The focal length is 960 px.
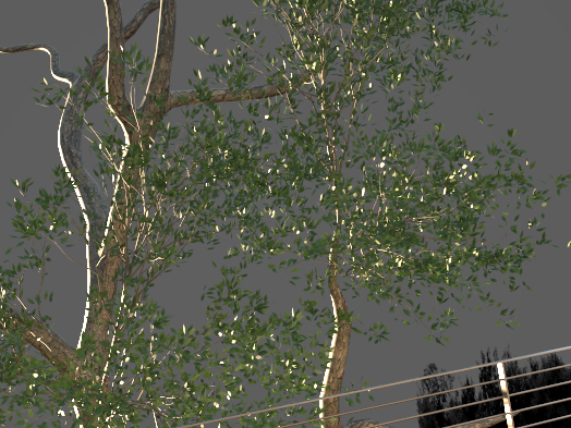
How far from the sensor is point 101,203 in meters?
13.1

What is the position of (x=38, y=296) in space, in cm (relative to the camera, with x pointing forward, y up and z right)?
(788, -67, -198)

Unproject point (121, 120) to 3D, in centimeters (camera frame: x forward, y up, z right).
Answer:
(1167, 111, -195)

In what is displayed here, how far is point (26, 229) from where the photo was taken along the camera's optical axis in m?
7.25

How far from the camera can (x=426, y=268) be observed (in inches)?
284

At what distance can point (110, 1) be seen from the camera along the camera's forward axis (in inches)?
435

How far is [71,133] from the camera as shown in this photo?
14.0 metres

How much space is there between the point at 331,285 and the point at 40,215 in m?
3.12

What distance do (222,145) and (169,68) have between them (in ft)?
14.3

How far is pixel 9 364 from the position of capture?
24.7 ft

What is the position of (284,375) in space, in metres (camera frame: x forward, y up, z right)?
(7.32, -1.23, 0.00)

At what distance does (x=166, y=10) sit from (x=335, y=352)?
465 centimetres

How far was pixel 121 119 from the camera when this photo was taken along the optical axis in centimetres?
1164

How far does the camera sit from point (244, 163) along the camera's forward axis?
7.85 meters

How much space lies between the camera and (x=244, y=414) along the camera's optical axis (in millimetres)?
4099
